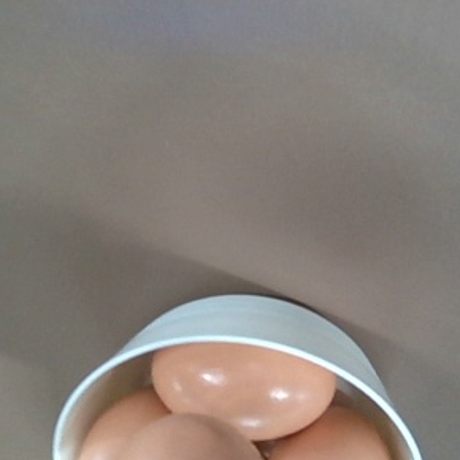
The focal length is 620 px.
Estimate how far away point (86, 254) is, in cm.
21.0
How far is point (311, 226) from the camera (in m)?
0.193
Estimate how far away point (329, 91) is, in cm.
17.2
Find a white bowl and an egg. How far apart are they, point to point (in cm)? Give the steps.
White bowl: pixel (256, 321), depth ≈ 18.1 cm
Egg: pixel (267, 392), depth ≈ 17.8 cm
Offset in the image plane ≈ 2.1 cm
Depth offset = 18.1 - 17.8 = 0.3 cm
Total distance = √(offset in the image plane² + depth offset²) = √(2.1² + 0.3²) = 2.1 cm
